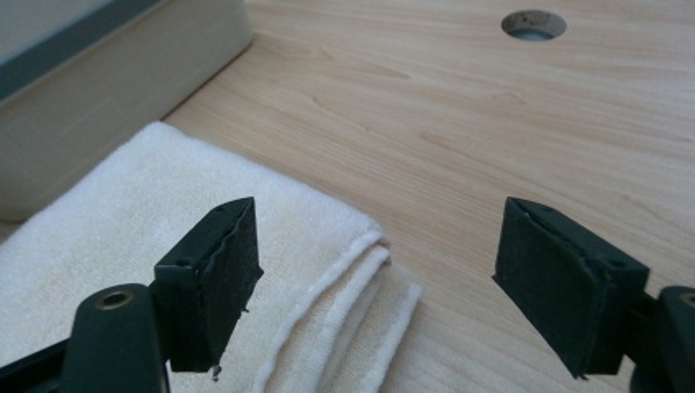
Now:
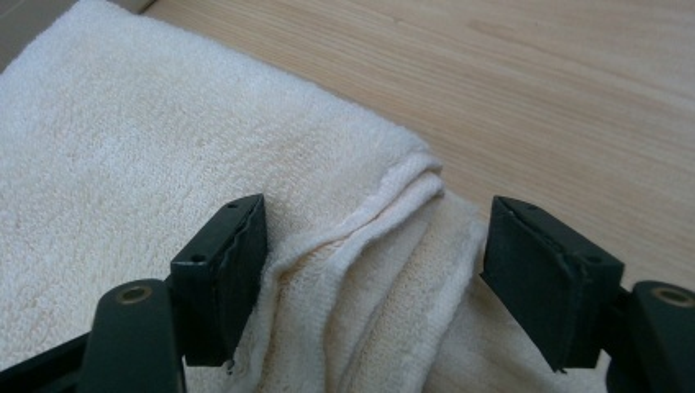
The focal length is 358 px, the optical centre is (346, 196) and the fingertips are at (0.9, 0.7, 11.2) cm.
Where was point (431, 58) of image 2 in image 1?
[392, 160]
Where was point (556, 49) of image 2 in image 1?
[480, 157]
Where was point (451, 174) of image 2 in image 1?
[402, 249]
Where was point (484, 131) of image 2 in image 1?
[427, 217]
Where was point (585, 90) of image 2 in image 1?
[499, 188]
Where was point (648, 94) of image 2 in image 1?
[540, 192]
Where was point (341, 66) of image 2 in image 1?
[325, 163]
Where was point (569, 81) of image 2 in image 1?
[488, 181]
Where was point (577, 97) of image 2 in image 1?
[493, 193]
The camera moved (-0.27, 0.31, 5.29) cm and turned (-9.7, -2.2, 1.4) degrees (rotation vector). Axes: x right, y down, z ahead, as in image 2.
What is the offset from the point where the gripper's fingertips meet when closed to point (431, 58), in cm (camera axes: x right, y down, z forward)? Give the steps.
In image 1: (392, 160)
Lens distortion: small
Without the rotation = (392, 160) rotated by (9.7, 2.2, -1.4) degrees = (406, 95)
Disparity in y = 95 - 58 = 37 px
Pixels from centre = 95 - 196 = -101 px
Depth = (focal length · move down - pixels from centre · move ahead) / disparity = (358 · 0.31 - (-101) · 5.29) / 37 = (110.98 - (-534.29)) / 37 = 645.27 / 37 = 17.4 cm
Right of the camera = (x - centre x) · depth / focal length = (431 - 346) · 17.4 / 358 = 4.1 cm
Down from the camera = (y - centre y) · depth / focal length = (58 - 196) · 17.4 / 358 = -6.7 cm
From the fingertips = (right, down, depth) - fingertips = (4.1, -6.7, 17.4) - (0.9, 0.7, 11.2) = (3.2, -7.4, 6.2) cm
If I closed now, would that point be between the fingertips? no
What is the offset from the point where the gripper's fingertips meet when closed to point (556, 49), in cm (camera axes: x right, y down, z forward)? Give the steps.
In image 1: (480, 157)
Lens distortion: small
Without the rotation = (480, 157) rotated by (9.7, 2.2, -1.4) degrees = (499, 89)
Disparity in x = 499 - 556 = -57 px
Pixels from centre = 499 - 346 = 153 px
Depth = (focal length · move right - pixels from centre · move ahead) / disparity = (358 · (-0.27) - 153 · 5.29) / (-57) = (-96.66 - 809.37) / (-57) = -906.03 / (-57) = 15.9 cm
Right of the camera = (x - centre x) · depth / focal length = (556 - 346) · 15.9 / 358 = 9.3 cm
Down from the camera = (y - centre y) · depth / focal length = (49 - 196) · 15.9 / 358 = -6.5 cm
From the fingertips = (right, down, depth) - fingertips = (9.3, -6.5, 15.9) - (0.9, 0.7, 11.2) = (8.4, -7.2, 4.7) cm
If I closed now, would that point be between the fingertips? no
